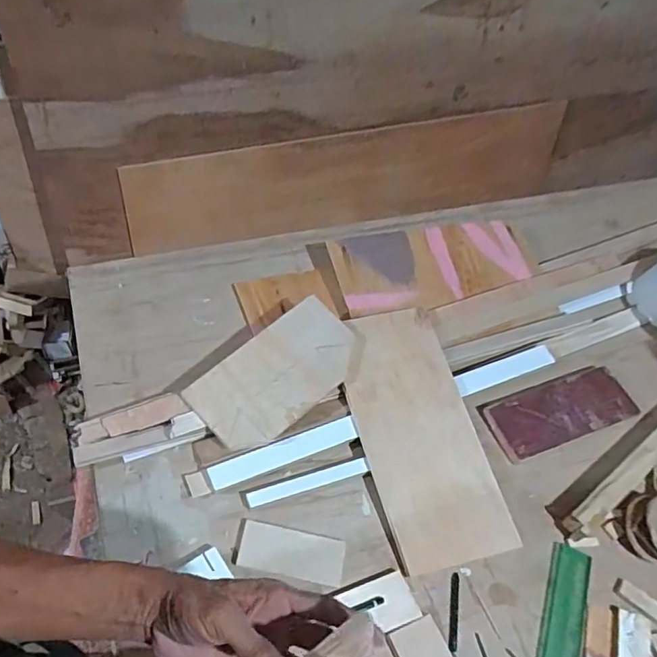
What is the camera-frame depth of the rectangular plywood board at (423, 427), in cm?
75.3
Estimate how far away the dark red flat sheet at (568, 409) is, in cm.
79.5
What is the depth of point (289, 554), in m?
0.68
